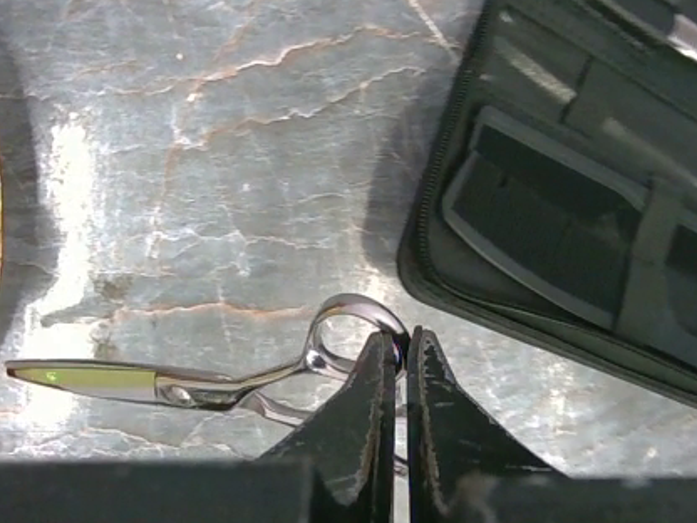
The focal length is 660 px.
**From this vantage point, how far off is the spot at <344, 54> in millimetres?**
Roughly 249mm from the viewpoint.

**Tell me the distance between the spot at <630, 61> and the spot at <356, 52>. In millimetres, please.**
The distance is about 117mm.

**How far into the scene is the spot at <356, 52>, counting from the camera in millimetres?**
Roughly 250mm.

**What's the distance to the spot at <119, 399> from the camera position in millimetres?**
253mm, roughly.

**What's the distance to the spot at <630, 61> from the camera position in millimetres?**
The camera is 267mm from the spot at <630, 61>.

